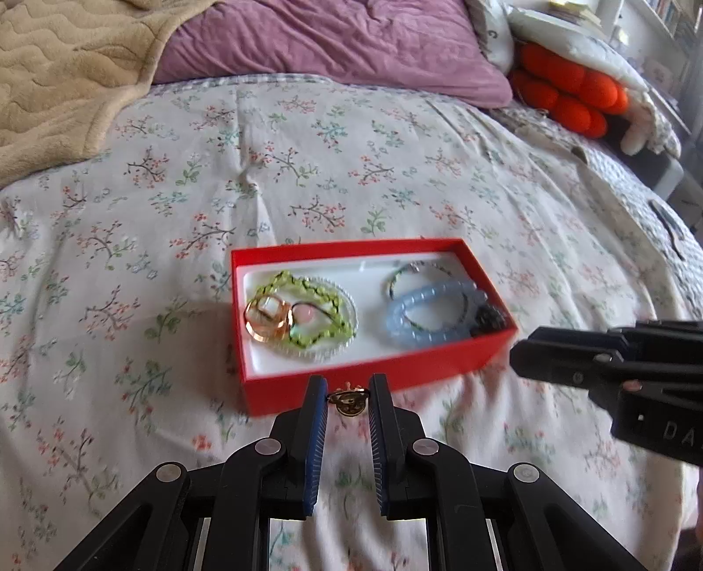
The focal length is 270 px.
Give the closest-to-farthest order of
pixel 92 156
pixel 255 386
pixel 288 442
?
1. pixel 288 442
2. pixel 255 386
3. pixel 92 156

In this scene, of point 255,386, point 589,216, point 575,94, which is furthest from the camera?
point 575,94

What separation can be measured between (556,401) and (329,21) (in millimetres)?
708

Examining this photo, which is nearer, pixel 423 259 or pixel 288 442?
pixel 288 442

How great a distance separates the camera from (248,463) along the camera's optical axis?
0.07 metres

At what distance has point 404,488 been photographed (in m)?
0.07

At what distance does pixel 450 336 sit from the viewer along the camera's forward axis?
0.21m

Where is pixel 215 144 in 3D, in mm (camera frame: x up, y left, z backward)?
(175, 159, -322)

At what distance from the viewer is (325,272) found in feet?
0.73

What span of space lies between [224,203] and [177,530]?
0.29 meters

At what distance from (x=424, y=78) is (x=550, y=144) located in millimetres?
296

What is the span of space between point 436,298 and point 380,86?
0.53 m

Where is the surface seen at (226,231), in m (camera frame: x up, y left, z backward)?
(0.056, 0.112, -0.269)

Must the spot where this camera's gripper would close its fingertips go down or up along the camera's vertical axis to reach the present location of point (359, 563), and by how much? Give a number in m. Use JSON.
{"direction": "down", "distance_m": 0.122}

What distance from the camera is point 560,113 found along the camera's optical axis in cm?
65.1

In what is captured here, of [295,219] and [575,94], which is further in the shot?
[575,94]

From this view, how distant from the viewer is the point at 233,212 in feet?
0.93

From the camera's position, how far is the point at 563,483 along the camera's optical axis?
179mm

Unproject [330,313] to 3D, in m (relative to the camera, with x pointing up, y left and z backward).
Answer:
(-0.012, 0.014, -0.200)

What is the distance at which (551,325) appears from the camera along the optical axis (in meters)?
0.28

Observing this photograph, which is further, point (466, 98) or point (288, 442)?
point (466, 98)

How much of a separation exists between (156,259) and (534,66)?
3.231 feet

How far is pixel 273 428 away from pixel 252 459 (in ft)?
0.07

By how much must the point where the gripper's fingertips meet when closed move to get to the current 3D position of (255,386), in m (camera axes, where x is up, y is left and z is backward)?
(-0.011, 0.048, -0.021)

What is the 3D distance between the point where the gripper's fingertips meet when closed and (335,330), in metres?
0.07

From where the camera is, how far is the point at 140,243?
0.800ft

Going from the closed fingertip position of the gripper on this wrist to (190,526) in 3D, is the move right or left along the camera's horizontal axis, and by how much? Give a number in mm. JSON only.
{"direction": "left", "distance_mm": 39}
